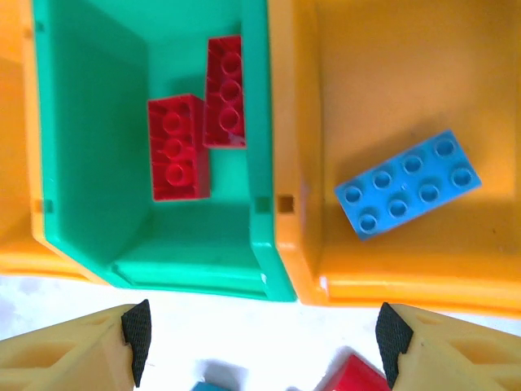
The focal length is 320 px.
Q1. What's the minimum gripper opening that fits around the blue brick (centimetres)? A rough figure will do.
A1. 3

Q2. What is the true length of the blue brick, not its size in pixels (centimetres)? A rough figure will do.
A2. 6

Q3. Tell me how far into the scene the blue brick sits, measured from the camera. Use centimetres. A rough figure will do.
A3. 16

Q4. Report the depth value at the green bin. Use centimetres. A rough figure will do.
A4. 18

